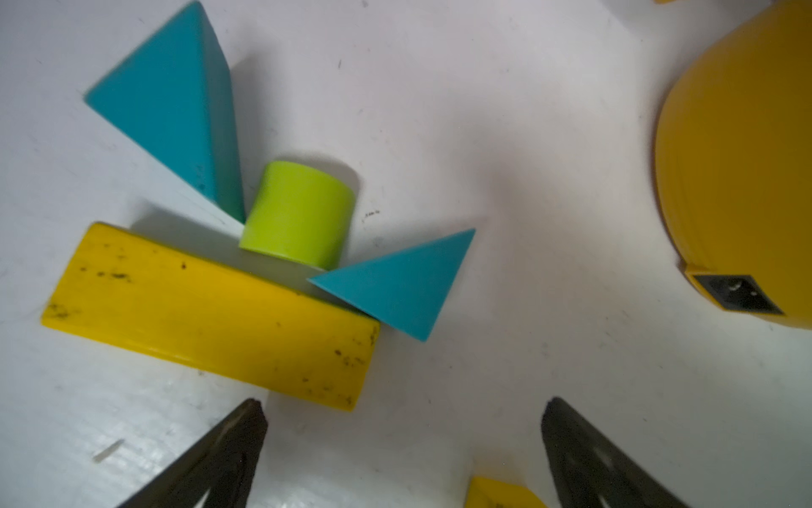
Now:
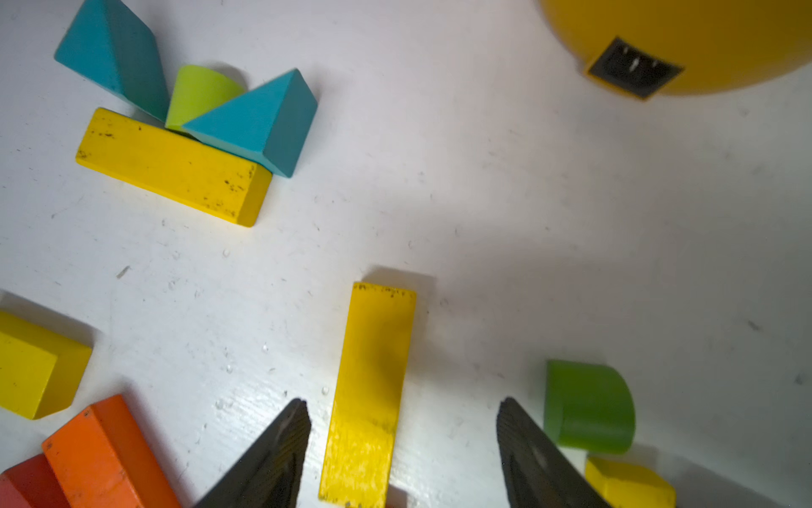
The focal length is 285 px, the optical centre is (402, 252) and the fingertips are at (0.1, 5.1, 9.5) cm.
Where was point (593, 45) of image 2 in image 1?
[715, 262]
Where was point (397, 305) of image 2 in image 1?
out of view
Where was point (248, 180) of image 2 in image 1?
[368, 348]
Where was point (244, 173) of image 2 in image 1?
[363, 338]
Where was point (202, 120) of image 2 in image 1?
[345, 278]
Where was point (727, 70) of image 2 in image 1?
out of view
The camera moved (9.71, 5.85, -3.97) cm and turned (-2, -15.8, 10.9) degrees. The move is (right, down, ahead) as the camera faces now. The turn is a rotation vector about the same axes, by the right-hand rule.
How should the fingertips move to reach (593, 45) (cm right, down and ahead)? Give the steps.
In image 1: (715, 262)
Lens distortion: small
Without the rotation = (715, 262) rotated by (2, 15.8, -10.9) degrees = (967, 155)
Disparity in x = 967 − 593 = 374 px
Pixels from centre = 967 − 402 = 565 px
Depth = (focal length × move right − pixels from centre × move ahead) / disparity = (285 × 9.71 − 565 × (-3.97)) / 374 = (2767.35 − (-2243.05)) / 374 = 5010.4 / 374 = 13.4 cm
Right of the camera ≈ 9.0 cm
Down from the camera ≈ -9.1 cm
From the fingertips = (right, down, depth) − fingertips = (9.0, -9.1, 13.4) − (0.1, 5.1, 9.5) = (8.9, -14.2, 3.9) cm
Between the fingers? no
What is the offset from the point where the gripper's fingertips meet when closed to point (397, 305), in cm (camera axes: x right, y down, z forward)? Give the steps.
In image 1: out of view, so can't triangulate
Depth ≈ 13.1 cm
Right of the camera = (x − centre x) × depth / focal length = (397 − 402) × 13.1 / 285 = -0.2 cm
Down from the camera = (y − centre y) × depth / focal length = (305 − 252) × 13.1 / 285 = 2.4 cm
From the fingertips = (right, down, depth) − fingertips = (-0.2, 2.4, 13.1) − (0.1, 5.1, 9.5) = (-0.3, -2.7, 3.6) cm
Between the fingers? no
